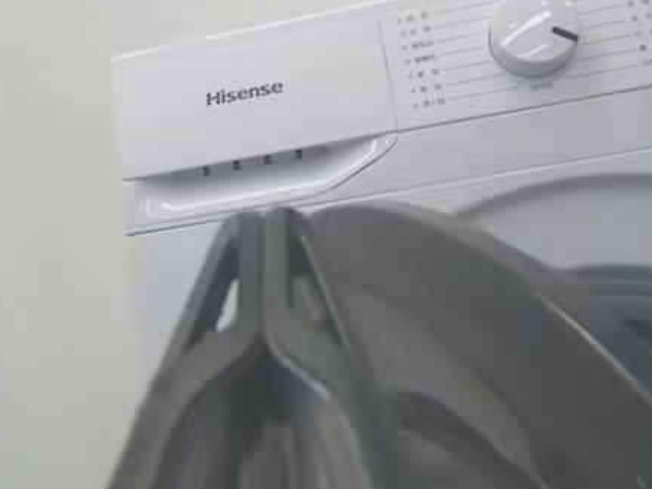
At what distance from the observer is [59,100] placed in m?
1.158

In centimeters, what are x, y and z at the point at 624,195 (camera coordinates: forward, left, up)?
(48.1, -19.3, 3.2)

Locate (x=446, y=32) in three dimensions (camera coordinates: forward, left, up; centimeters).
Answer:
(49.8, -8.2, 14.6)

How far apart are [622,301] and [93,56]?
3.019 feet

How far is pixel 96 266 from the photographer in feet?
3.762

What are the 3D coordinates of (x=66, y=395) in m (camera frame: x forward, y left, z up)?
(1.156, 0.408, -0.237)

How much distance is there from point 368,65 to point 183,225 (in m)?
0.170

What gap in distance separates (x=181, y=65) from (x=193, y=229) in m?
0.122

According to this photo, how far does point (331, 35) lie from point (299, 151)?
0.287 feet

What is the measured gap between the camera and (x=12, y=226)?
116.7 cm

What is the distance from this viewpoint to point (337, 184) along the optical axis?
495 millimetres

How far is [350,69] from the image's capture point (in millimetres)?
504

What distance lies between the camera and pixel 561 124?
1.571 ft

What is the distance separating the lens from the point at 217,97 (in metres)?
0.515

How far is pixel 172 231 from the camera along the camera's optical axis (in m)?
0.508

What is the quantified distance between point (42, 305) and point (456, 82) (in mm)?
883

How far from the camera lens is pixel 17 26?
45.98 inches
